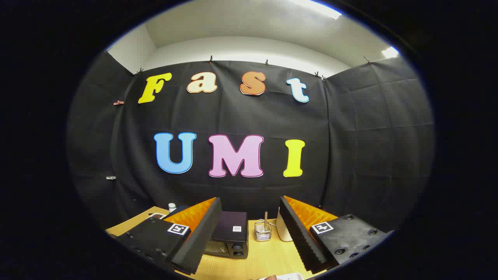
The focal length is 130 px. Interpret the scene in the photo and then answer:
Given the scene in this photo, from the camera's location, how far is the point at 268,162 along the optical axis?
2.711 ft

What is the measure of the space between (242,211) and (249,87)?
3.297 ft

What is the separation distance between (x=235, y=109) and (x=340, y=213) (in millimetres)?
1273

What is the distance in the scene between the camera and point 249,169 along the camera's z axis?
80.4 cm

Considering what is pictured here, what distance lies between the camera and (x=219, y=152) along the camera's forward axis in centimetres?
77.9

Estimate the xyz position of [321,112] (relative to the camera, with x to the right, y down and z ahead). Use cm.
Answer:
(58.3, -32.0, 93.8)

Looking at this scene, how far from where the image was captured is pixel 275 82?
87.2 centimetres

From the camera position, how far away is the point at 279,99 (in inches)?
34.20

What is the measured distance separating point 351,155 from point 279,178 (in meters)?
0.615

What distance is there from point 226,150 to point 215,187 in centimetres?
28.8

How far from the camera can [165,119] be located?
72.7 cm

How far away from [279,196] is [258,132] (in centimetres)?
53.2

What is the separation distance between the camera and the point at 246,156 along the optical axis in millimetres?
806

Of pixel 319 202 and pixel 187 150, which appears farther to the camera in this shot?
pixel 319 202

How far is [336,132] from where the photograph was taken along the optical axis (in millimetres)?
887

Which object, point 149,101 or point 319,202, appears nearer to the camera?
point 149,101

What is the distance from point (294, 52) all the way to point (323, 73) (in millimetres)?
423

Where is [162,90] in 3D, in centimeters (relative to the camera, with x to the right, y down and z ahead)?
(-70.7, -50.0, 72.2)

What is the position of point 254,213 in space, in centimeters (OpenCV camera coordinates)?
(1.6, 55.6, 78.1)

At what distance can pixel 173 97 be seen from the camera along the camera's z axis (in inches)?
29.15

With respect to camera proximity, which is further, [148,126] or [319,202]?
[319,202]
